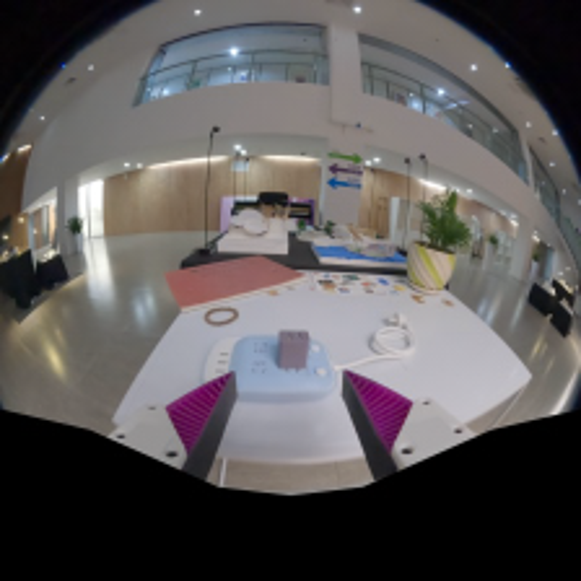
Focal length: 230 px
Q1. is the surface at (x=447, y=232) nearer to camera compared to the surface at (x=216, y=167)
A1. Yes

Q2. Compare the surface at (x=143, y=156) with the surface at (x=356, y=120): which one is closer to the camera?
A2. surface at (x=356, y=120)

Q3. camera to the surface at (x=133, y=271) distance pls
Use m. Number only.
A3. 2.9

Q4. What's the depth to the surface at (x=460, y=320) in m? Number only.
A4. 0.5

